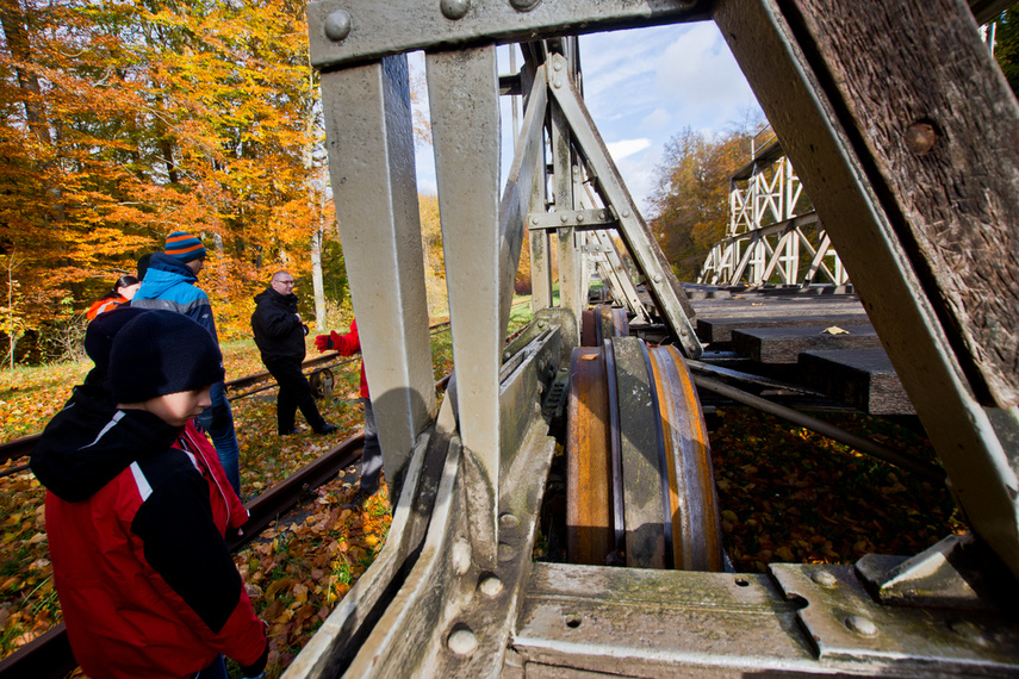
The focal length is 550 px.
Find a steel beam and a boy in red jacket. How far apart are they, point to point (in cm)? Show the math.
Steel beam: at (472, 265), depth ~ 115.0 cm
Boy in red jacket: at (147, 514), depth ~ 134.6 cm
Gap across the image ~ 100.4 cm
Depth gap = 134.6 - 115.0 = 19.6 cm
Distance = sqrt(gap across the image**2 + depth gap**2) = sqrt(100.4**2 + 19.6**2) = 102.3 cm
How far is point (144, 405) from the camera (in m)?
1.427
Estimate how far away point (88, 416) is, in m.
1.396
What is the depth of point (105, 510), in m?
1.333
